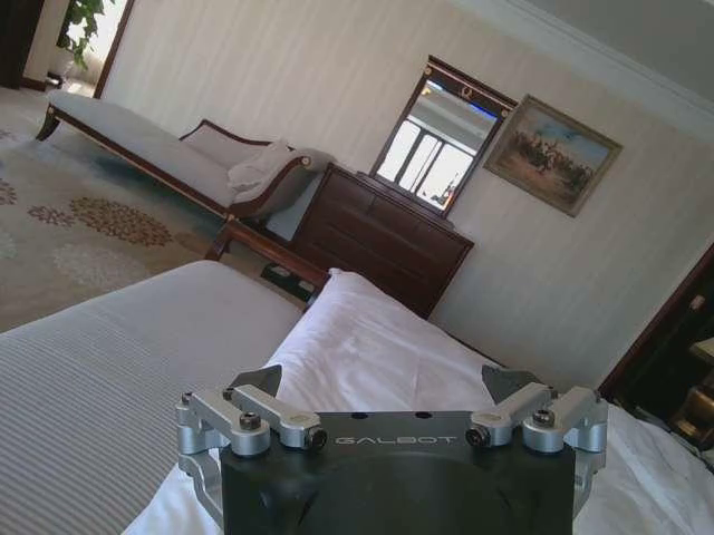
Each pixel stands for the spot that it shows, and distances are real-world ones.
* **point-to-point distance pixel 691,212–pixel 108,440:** 12.6 feet
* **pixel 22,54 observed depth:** 11.9 feet
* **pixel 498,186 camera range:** 11.0 feet
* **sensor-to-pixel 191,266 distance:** 4.9 feet
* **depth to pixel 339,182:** 10.0 feet
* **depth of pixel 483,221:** 11.2 feet
